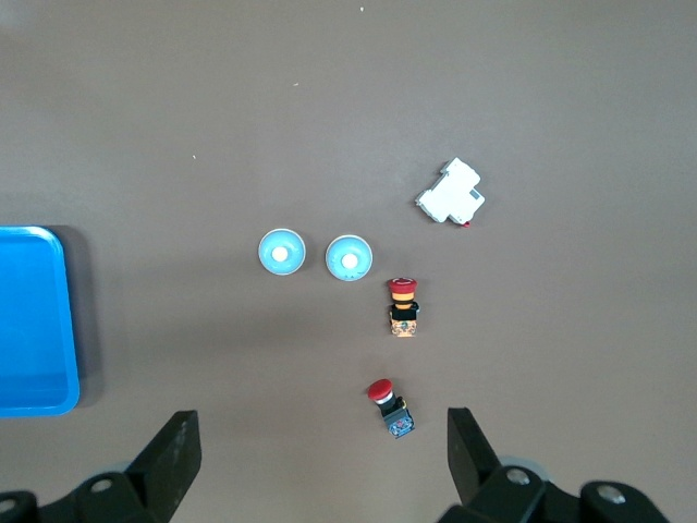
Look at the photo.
the tray range from camera	58.5 cm.
